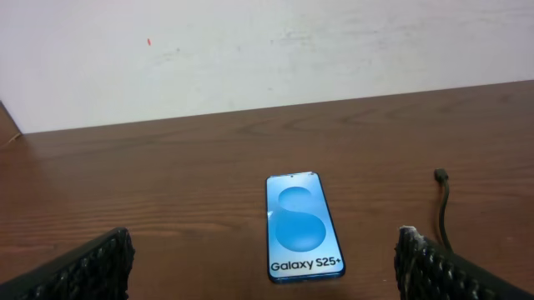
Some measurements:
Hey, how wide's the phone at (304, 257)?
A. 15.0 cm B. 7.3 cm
B
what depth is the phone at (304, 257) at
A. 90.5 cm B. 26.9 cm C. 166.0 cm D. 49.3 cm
B
